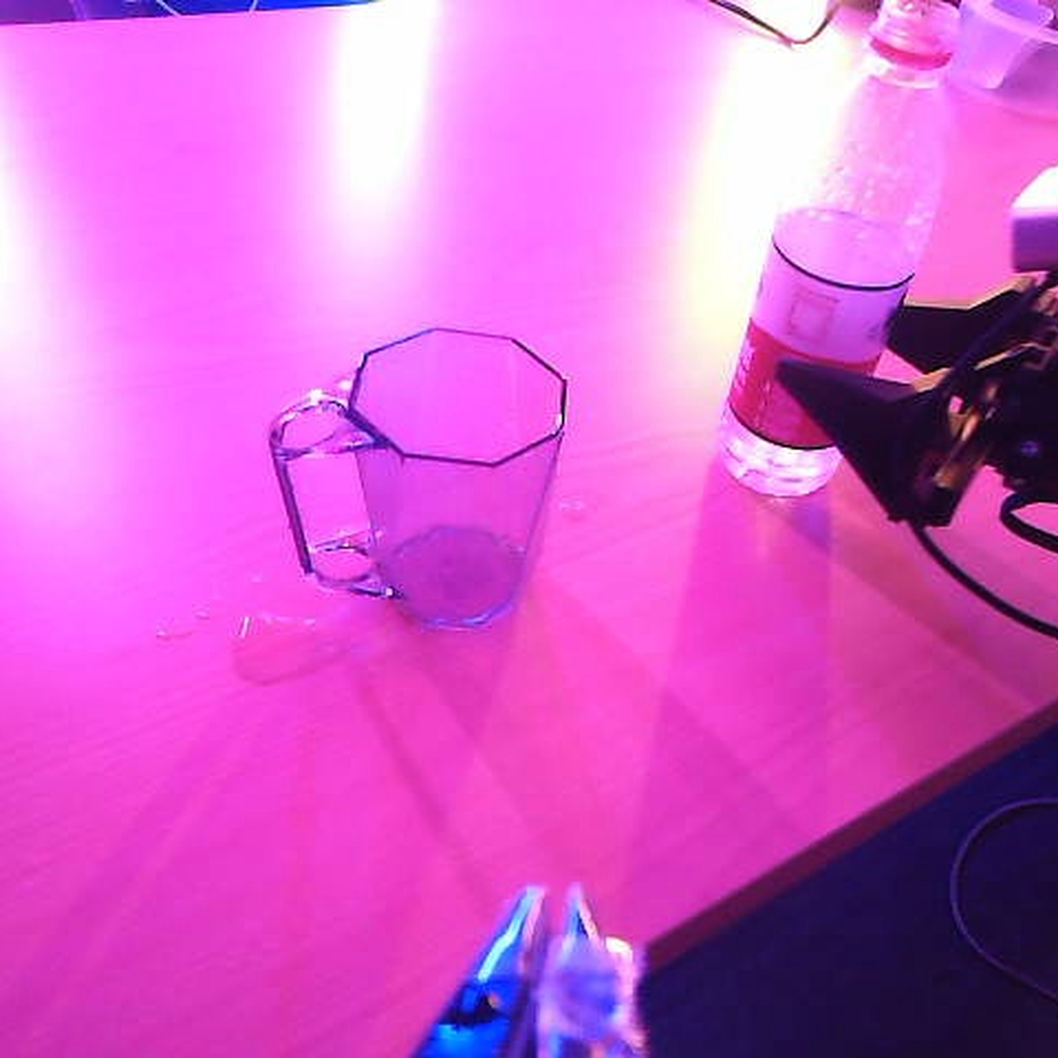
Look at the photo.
**Question:** With the gripper camera view in mind, would the mug be wider than 7 cm? Write 1 for yes and 0 for no.
**Answer:** 1

**Question:** the spot where the bottle at (856, 225) is: what camera-relative move (left/right, up/down, forward/back) gets the mug at (448, 417) there?
**Answer:** Right: 16.7 cm; up: 7.8 cm; back: 0.2 cm.

